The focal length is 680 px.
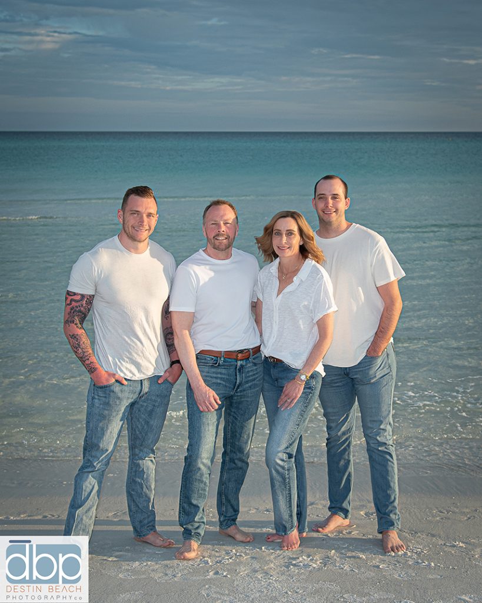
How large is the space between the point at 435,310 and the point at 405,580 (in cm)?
680

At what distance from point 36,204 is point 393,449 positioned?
2189 centimetres

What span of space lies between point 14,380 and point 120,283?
3839mm

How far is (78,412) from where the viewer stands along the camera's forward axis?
623cm

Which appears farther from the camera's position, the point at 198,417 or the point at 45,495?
the point at 45,495

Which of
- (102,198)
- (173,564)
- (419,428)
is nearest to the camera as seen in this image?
(173,564)

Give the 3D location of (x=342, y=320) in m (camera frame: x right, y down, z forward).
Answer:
(0.58, 0.11, 3.87)

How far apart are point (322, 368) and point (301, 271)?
57 centimetres

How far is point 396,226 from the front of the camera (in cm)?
1886

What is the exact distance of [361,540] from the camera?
3.94 meters

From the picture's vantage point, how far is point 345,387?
3979mm

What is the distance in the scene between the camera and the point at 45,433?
19.0ft

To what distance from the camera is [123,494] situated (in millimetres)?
4594

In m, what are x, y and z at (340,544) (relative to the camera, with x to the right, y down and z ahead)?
(0.57, 1.39, 3.86)

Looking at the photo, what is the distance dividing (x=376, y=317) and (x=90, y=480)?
184 centimetres

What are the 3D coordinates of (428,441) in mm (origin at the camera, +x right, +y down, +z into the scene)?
(1558, 1164, 5629)

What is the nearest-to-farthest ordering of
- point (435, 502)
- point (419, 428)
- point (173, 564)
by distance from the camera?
point (173, 564) → point (435, 502) → point (419, 428)

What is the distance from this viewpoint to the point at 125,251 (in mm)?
3703

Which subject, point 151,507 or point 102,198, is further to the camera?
point 102,198

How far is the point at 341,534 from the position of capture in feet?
13.2

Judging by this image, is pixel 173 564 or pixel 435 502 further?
pixel 435 502

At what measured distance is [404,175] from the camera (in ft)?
129

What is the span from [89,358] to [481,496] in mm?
2798
